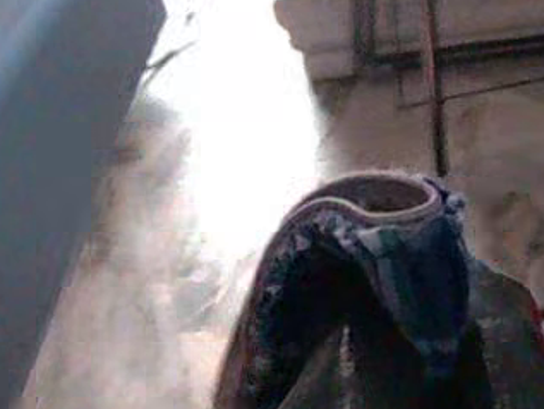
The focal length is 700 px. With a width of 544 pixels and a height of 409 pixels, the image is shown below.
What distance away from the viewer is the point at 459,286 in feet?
0.218

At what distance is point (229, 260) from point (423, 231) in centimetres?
106.5

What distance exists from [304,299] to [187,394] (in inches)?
35.42

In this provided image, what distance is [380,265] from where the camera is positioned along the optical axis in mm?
65

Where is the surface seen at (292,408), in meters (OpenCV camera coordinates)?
(0.002, 0.019, 0.064)

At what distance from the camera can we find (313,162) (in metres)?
1.295

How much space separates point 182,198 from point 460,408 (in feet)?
3.991

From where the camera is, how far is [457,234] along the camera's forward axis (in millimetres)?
67

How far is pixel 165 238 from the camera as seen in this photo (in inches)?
46.86

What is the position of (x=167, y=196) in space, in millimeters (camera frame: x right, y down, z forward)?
(-183, -11, 1273)

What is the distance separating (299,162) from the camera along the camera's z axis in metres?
1.300

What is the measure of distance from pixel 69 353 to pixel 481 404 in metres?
1.030

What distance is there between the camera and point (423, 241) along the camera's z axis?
2.52 inches

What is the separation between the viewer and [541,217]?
1084 millimetres

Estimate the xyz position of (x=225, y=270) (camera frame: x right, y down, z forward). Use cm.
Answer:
(-7.1, 10.5, 110.6)

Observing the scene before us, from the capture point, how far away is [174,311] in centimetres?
105.3
